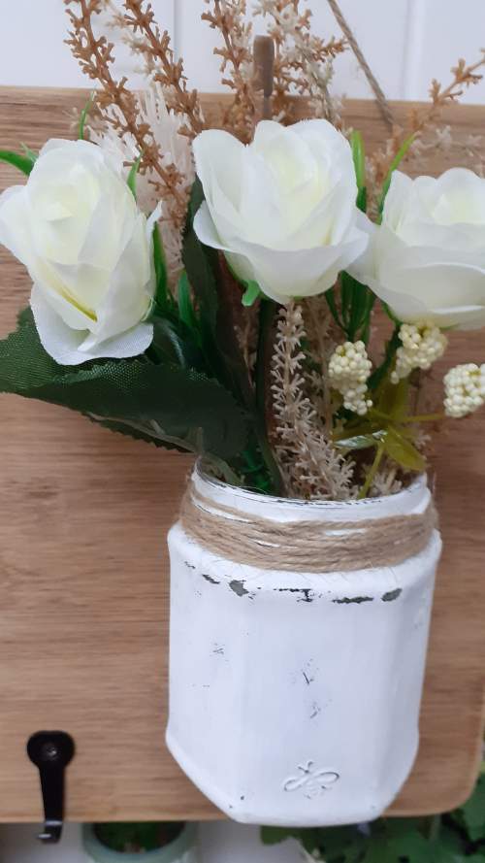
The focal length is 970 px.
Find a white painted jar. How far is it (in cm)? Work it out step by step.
Pixel: (298, 670)
Edge pixels: (286, 824), (312, 501)
Apparent size = √((312 − 286)² + (824 − 501)²) = 324 px
Actual size ≈ 10.3 cm
Distance from the camera = focal length × actual size ÷ apparent size = 970 × 10.3 ÷ 324 = 30.8 cm
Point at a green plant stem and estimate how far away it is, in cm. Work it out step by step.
Pixel: (263, 390)
Edge pixels: (263, 301), (274, 493)
Apparent size = √((274 − 263)² + (493 − 301)²) = 192 px
Actual size ≈ 6.0 cm
Distance from the camera = focal length × actual size ÷ apparent size = 970 × 6.0 ÷ 192 = 30.3 cm
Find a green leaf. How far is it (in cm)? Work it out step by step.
Pixel: (200, 266)
Edge pixels: (194, 182), (213, 336)
Apparent size = √((213 − 194)² + (336 − 182)²) = 155 px
Actual size ≈ 4.5 cm
Distance from the camera = focal length × actual size ÷ apparent size = 970 × 4.5 ÷ 155 = 28.2 cm
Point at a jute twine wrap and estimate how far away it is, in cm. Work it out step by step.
Pixel: (305, 537)
Edge pixels: (184, 529), (425, 547)
Apparent size = √((425 − 184)² + (547 − 529)²) = 242 px
Actual size ≈ 7.4 cm
Distance from the camera = focal length × actual size ÷ apparent size = 970 × 7.4 ÷ 242 = 29.7 cm
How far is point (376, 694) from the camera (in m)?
0.310
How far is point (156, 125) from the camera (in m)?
0.310
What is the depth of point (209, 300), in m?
0.282
